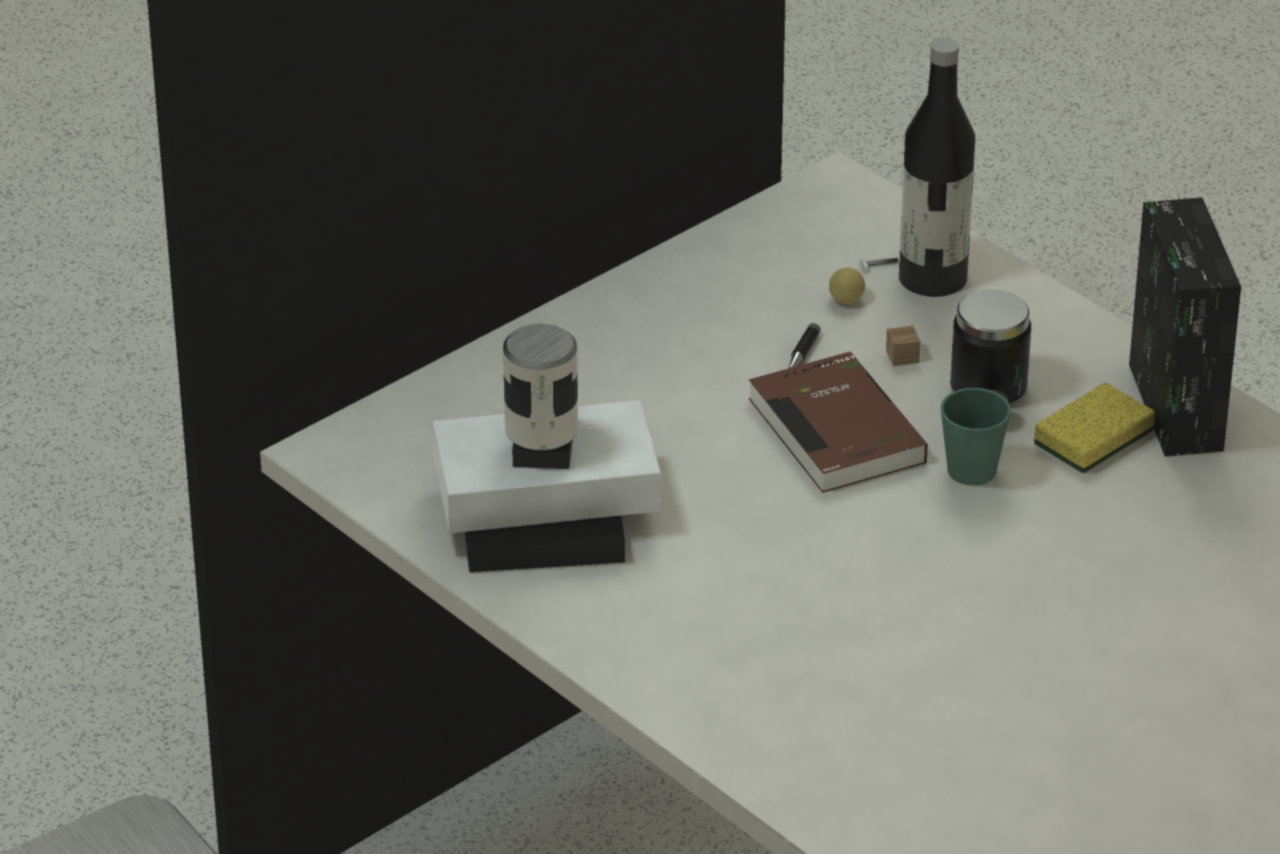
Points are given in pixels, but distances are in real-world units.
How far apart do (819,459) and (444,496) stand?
1.294 feet

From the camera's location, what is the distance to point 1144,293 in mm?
4416

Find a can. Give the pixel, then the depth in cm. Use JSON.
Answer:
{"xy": [540, 387], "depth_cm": 417.9}

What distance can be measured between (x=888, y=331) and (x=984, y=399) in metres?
0.201

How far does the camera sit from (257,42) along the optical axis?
4269 mm

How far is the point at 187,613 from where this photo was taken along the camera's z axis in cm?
534.2

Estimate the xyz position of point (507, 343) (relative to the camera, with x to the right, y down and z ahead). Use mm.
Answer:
(-132, -83, 4191)

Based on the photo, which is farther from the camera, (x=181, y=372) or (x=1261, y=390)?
(x=1261, y=390)

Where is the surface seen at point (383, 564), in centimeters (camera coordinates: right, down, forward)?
(-29.2, 15.6, 479.6)

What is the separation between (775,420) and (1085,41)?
2.145 metres

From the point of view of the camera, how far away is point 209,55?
4231 millimetres

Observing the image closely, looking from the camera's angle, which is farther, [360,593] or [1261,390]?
[1261,390]

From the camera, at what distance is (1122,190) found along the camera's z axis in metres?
6.093

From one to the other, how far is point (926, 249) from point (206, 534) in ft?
2.753

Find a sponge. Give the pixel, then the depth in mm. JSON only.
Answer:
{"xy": [1094, 427], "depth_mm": 4387}

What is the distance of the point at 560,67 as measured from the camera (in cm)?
460.6

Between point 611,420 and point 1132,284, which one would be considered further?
point 1132,284

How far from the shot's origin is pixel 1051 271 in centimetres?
593.3

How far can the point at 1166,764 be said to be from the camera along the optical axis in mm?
4013
